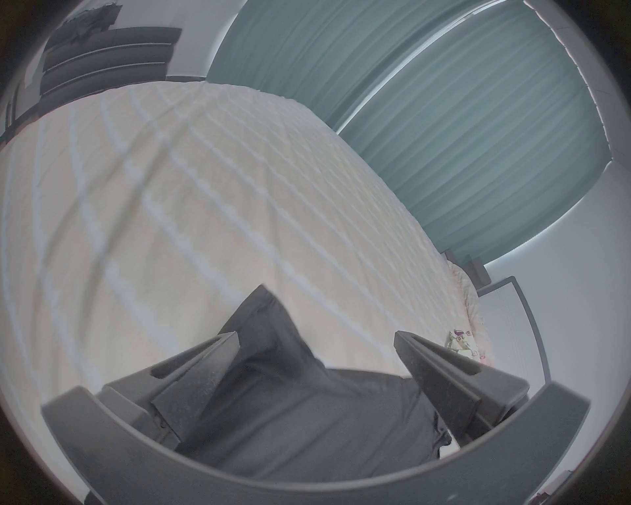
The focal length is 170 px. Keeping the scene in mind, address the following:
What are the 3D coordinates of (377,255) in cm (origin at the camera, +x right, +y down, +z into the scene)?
(15.5, 0.7, 40.9)

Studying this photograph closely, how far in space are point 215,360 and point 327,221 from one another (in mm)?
310

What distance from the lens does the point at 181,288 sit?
13.9 centimetres

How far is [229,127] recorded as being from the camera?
303mm

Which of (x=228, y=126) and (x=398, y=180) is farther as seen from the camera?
(x=398, y=180)

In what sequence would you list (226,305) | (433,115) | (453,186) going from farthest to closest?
(453,186) → (433,115) → (226,305)

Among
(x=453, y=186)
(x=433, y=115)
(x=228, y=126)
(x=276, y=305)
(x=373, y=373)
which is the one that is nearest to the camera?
(x=276, y=305)

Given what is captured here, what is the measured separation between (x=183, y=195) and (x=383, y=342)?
15.14 inches

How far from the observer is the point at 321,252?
11.31 inches

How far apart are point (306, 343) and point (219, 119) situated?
478 mm

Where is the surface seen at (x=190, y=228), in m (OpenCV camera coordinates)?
(-0.144, -0.027, 0.170)

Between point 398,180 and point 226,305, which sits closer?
point 226,305

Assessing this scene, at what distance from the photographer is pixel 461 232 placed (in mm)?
1213

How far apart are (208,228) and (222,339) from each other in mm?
151

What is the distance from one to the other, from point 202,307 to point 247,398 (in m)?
0.097

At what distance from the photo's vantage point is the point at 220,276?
16.9 centimetres

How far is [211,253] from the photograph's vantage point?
174 mm

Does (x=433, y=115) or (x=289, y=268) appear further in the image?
(x=433, y=115)

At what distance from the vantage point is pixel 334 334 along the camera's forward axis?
8.70 inches

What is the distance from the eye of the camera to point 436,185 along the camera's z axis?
3.607 feet

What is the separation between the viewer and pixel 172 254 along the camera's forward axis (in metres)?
0.145

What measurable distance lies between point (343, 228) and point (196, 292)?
0.304m

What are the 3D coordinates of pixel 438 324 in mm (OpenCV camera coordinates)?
(418, 244, 472)
